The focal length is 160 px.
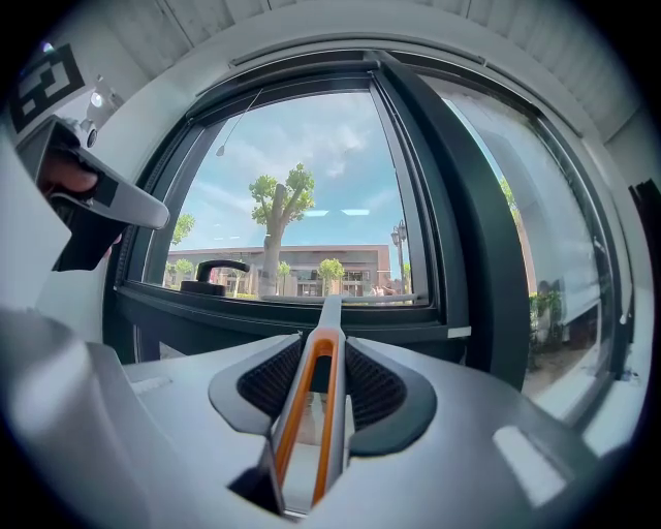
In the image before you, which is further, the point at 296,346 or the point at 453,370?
the point at 296,346

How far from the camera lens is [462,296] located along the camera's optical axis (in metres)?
0.147

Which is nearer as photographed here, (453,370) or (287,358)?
(453,370)

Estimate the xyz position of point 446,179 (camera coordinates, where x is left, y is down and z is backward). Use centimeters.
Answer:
(-17.1, -11.6, -17.7)

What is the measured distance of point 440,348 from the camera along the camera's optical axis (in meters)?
0.144

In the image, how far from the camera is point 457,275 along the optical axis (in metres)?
0.153

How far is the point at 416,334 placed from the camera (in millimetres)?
151

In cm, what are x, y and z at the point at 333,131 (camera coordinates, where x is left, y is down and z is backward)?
(-1.7, -36.7, -37.2)

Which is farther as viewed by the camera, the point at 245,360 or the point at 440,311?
the point at 440,311

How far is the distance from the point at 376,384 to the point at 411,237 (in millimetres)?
235

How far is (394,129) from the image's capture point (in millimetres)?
260

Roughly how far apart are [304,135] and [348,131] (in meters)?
0.129

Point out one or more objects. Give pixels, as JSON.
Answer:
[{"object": "squeegee", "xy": [314, 413]}]

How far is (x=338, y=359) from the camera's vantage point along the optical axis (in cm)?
9.3

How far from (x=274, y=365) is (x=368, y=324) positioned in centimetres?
13.3

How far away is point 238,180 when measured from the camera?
1.236 feet

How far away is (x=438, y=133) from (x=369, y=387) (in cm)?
34.1

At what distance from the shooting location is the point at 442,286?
165mm
